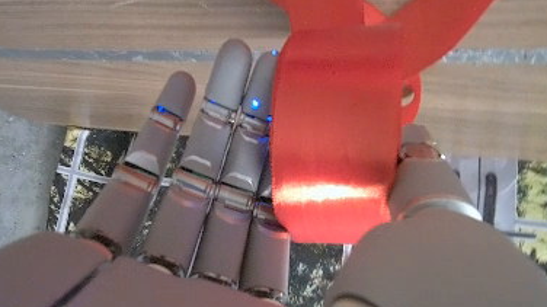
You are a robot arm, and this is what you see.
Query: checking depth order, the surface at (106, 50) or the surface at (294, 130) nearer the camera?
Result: the surface at (294, 130)
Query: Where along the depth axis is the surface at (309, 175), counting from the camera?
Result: 10.1 centimeters
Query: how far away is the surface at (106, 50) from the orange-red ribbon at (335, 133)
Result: 27.9 centimeters
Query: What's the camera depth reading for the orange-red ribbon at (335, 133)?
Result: 9.9 centimeters
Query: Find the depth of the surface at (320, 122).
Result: 10.0 centimeters
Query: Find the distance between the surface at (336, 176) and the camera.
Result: 9.9 centimeters
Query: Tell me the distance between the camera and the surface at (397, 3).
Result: 20.8 centimeters
